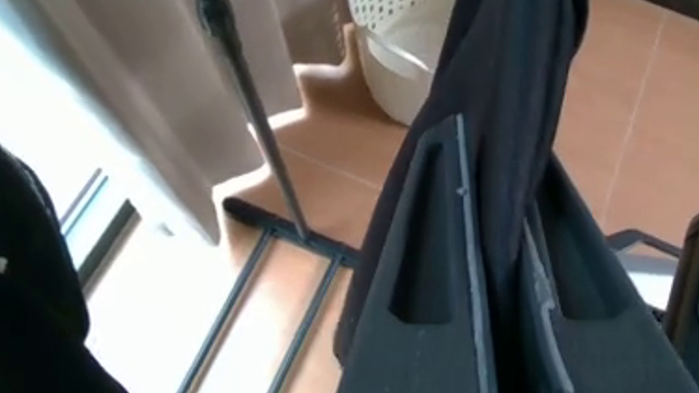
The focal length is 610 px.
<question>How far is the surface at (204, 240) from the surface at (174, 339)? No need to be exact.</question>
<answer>0.2 m</answer>
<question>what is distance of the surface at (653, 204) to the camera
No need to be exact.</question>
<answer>1.3 m</answer>
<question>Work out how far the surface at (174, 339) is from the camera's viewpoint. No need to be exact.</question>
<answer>1.3 m</answer>
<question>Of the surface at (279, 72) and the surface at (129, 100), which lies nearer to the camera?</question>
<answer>the surface at (129, 100)</answer>
